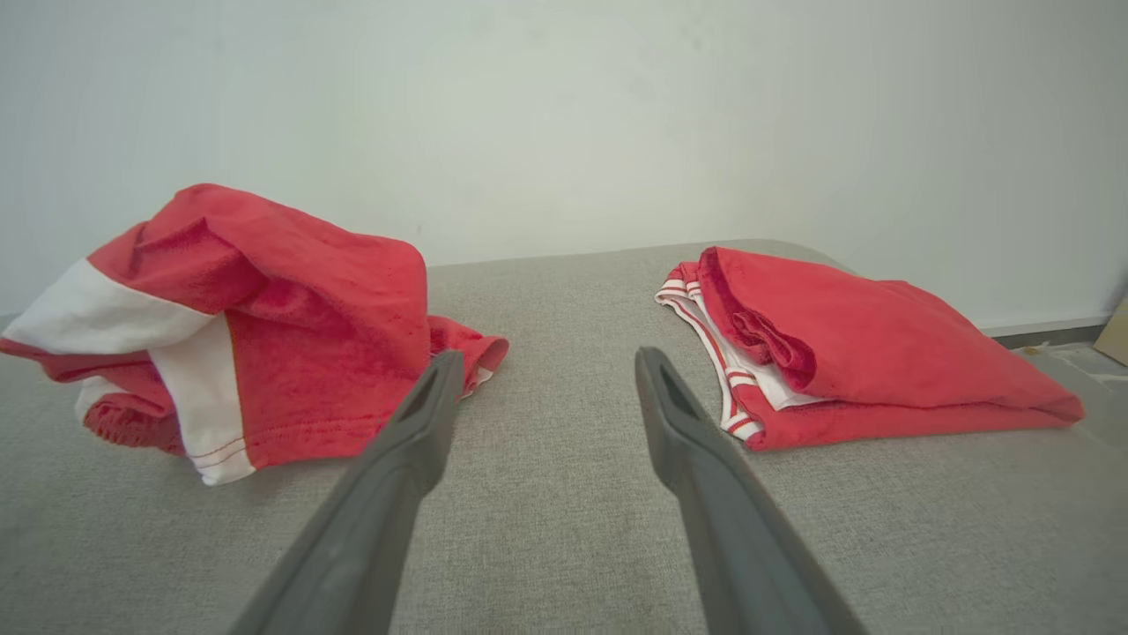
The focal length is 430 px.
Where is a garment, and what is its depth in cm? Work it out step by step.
Position in the image: (241, 329)
Edges: (153, 446), (365, 236)
Size in pixels = sqrt((365 - 153)**2 + (446 - 236)**2) = 298 px
Real size ~ 14.3 cm
Distance = focal length * real size / size in pixels = 430 * 14.3 / 298 = 20.6 cm
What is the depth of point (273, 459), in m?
0.211
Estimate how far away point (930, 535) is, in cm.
19.2
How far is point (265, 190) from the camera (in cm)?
57.0
